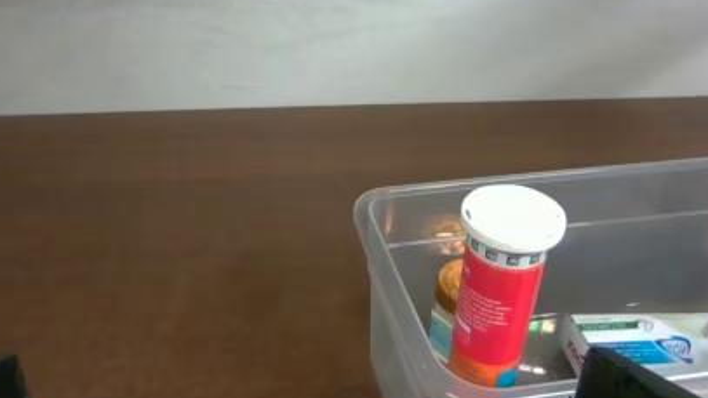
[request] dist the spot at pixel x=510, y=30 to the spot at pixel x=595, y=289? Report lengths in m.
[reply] Straight line: 0.350 m.
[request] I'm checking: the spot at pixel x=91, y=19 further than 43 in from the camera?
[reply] No.
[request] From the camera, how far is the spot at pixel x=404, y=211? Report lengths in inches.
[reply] 11.3 in from the camera.
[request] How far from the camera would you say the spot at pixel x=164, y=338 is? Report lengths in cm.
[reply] Somewhere near 32.8 cm.
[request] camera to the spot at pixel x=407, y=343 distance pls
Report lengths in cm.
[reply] 20.9 cm from the camera.
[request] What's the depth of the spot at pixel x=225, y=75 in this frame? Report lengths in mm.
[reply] Its depth is about 594 mm.
